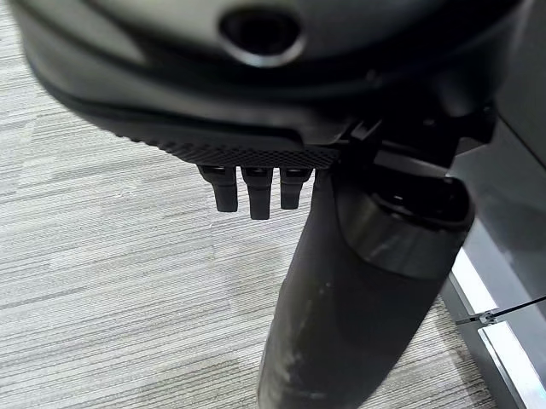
Is it the case that the point at [275, 354] is closer to the camera than the point at [373, 245]? no
Measure the point at [234, 271] to the point at [373, 245], straight line. (Unit: inches) Tell me briefly. They're about 21.7 inches apart.
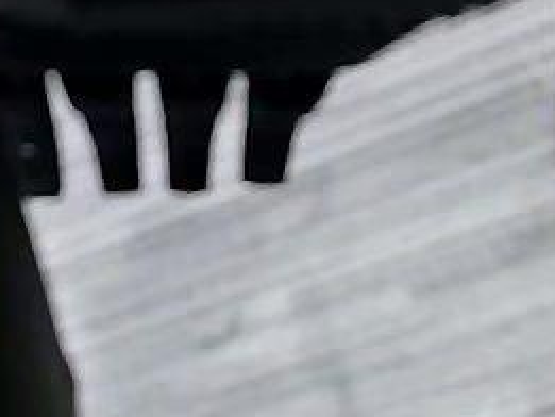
Is it the case that the point at [64, 73] is closer to the camera than the point at [160, 277]? yes
Measure the point at [375, 213] to the point at [160, 277], straight line. (Unit: inches) Tell me briefly. They're about 8.9 inches apart.
